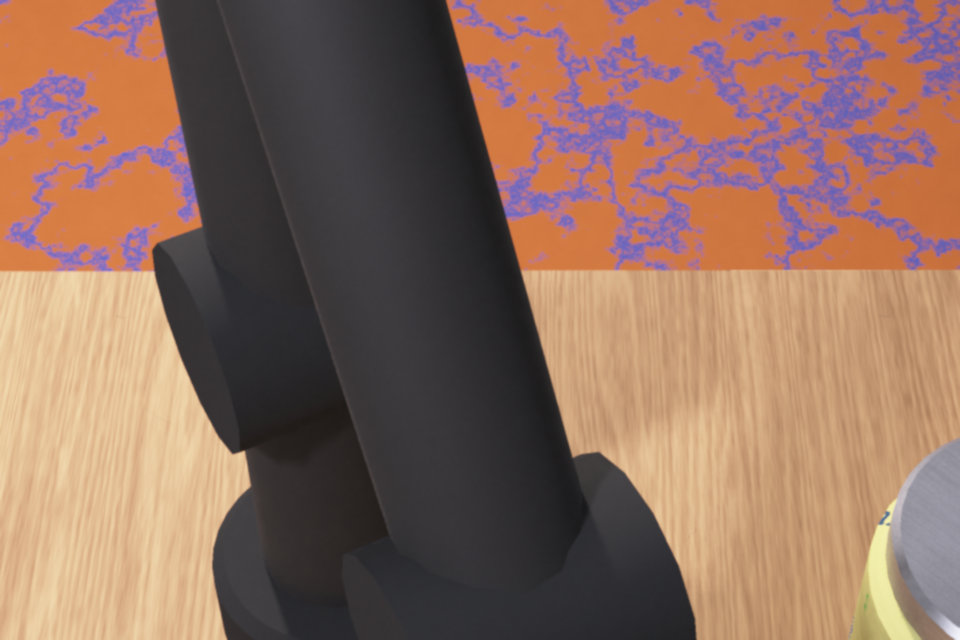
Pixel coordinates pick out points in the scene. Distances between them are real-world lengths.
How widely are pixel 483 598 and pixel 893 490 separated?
0.25 m

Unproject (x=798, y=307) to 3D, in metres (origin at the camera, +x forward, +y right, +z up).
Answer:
(0.680, 0.112, 0.004)

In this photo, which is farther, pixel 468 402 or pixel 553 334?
pixel 553 334

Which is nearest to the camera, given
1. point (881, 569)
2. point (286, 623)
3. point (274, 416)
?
point (274, 416)

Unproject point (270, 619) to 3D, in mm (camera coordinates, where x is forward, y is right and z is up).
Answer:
(558, -60, -86)

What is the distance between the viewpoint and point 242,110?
0.42 m

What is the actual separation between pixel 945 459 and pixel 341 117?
0.719 ft

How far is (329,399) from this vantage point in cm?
47.8

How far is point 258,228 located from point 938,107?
168.7cm

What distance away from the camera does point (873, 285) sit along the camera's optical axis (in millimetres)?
687

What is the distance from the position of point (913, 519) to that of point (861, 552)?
113mm

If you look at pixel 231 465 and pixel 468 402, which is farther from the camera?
pixel 231 465

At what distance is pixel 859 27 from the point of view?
2.12 m

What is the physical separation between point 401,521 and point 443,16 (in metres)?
0.11

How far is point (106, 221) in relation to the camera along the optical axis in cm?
194.3

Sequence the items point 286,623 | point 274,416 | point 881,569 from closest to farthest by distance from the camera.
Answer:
point 274,416 → point 881,569 → point 286,623

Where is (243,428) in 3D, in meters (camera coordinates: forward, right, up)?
(0.469, -0.057, -0.026)

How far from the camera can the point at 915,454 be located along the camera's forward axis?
2.091 ft

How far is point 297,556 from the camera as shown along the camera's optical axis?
0.54 metres

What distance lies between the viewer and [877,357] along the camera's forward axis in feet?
2.18

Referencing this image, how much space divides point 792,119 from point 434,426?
5.508 ft

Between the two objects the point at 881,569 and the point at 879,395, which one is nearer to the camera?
the point at 881,569

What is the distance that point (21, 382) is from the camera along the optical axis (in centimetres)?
66.2
